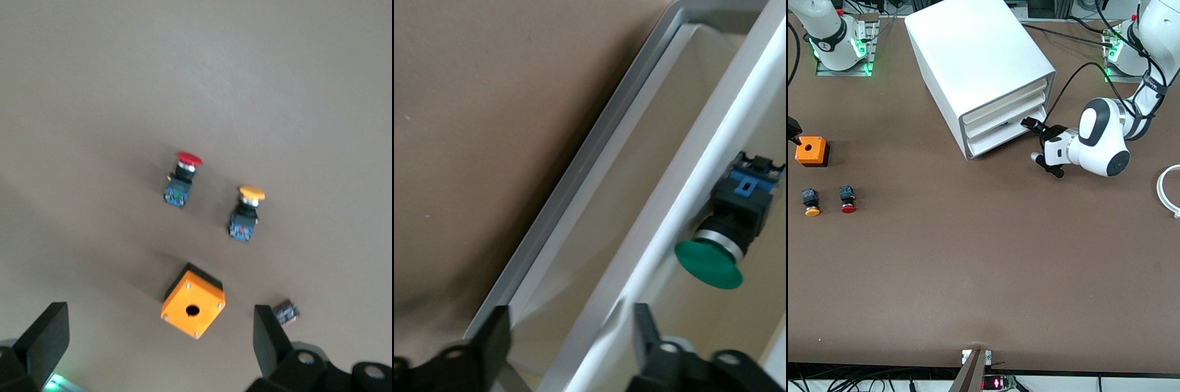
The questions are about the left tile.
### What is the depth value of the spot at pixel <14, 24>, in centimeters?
43.7 cm

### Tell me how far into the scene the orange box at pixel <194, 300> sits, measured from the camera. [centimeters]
47.7 cm

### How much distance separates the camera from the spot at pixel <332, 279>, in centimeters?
53.2 cm

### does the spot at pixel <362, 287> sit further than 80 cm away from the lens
nope

